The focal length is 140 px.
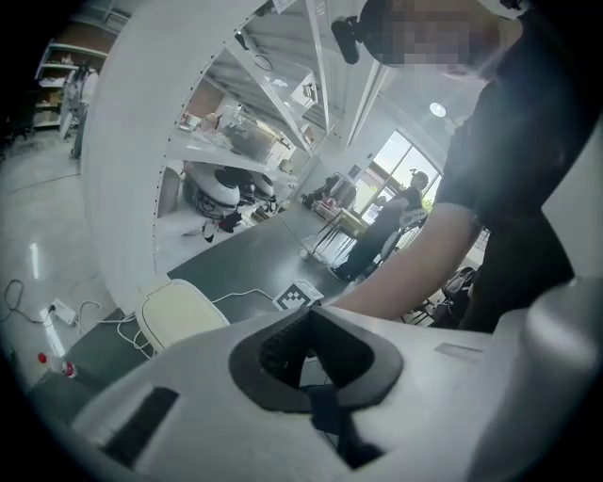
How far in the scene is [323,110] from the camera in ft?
3.78

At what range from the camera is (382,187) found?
15.006 feet

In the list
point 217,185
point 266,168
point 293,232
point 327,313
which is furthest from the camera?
point 293,232

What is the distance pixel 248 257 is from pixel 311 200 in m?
3.21

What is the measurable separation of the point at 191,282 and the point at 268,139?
1.11 meters

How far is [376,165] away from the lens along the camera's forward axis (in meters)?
4.32

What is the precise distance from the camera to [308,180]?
4.55 metres

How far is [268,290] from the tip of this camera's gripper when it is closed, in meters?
1.05

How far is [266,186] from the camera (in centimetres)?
140.7

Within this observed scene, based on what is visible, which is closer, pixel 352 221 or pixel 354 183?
pixel 352 221

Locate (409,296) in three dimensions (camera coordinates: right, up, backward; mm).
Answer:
(201, -108, -230)

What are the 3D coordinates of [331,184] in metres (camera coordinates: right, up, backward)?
(0.799, 1.747, -4.214)

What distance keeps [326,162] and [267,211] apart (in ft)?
12.32

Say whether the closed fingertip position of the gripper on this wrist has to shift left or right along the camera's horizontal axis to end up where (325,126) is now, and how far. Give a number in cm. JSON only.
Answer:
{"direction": "right", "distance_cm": 25.0}

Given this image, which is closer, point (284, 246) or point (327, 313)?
point (327, 313)

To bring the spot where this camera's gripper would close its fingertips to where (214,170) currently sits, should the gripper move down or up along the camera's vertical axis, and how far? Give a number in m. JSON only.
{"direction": "up", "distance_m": 0.496}

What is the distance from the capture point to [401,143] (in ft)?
12.91

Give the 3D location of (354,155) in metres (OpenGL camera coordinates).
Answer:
(1.624, 2.789, -4.165)

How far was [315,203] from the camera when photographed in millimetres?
3919

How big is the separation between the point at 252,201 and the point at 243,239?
15.40 inches

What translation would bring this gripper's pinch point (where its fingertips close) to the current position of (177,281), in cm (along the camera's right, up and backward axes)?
(-41.4, -8.0, -24.5)

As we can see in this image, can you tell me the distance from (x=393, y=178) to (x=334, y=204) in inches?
104.92

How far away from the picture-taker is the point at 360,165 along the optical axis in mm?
4266

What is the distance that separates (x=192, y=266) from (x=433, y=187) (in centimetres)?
682.6

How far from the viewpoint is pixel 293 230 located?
7.523ft

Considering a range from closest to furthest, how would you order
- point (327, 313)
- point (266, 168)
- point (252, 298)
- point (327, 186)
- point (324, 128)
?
point (327, 313)
point (252, 298)
point (266, 168)
point (324, 128)
point (327, 186)

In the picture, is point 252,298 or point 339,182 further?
point 339,182
